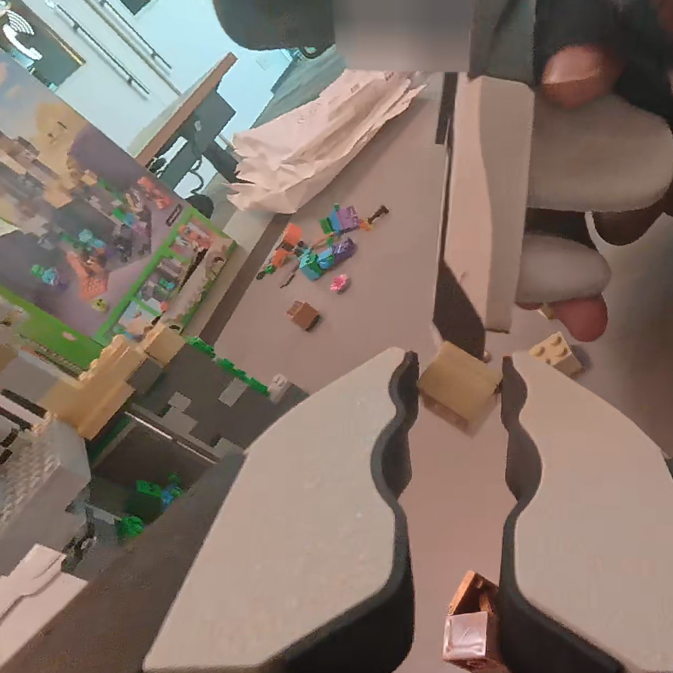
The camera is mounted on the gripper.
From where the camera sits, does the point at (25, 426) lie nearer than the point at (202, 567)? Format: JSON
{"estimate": false}
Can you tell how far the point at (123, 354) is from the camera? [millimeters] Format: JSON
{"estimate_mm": 300}
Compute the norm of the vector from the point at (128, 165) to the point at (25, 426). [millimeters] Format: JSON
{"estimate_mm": 345}
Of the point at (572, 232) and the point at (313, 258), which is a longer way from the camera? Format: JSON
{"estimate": "point at (313, 258)"}
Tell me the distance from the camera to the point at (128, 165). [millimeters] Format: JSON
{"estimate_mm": 657}
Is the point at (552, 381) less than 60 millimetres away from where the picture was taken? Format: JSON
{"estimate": false}
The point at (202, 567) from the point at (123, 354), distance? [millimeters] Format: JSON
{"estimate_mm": 237}
